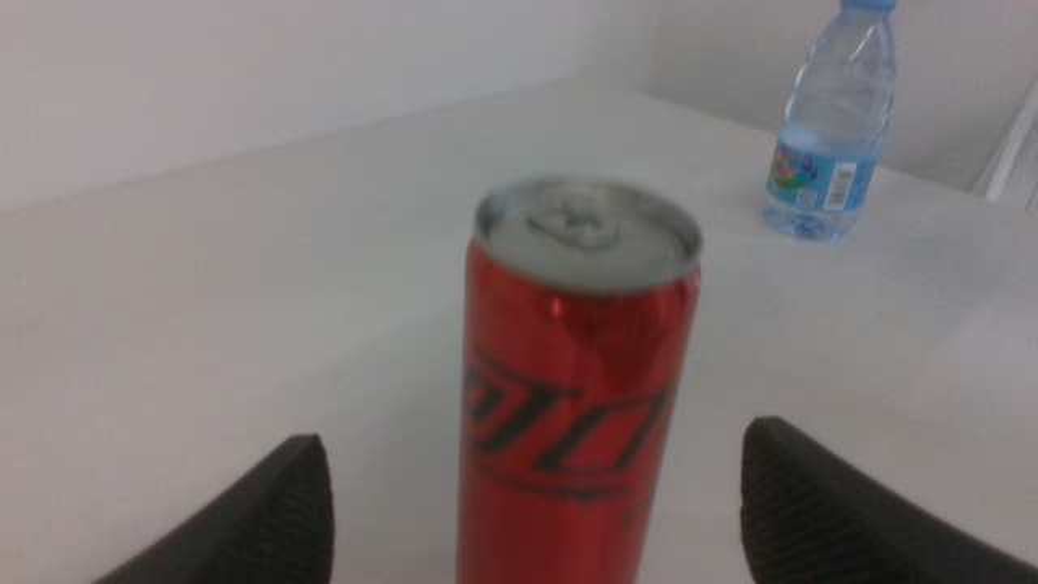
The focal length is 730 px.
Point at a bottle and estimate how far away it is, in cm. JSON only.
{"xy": [837, 107], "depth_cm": 44.6}
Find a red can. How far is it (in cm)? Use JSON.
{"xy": [581, 471], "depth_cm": 22.8}
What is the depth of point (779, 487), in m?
0.104
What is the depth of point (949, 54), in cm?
66.2
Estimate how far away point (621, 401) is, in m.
0.224
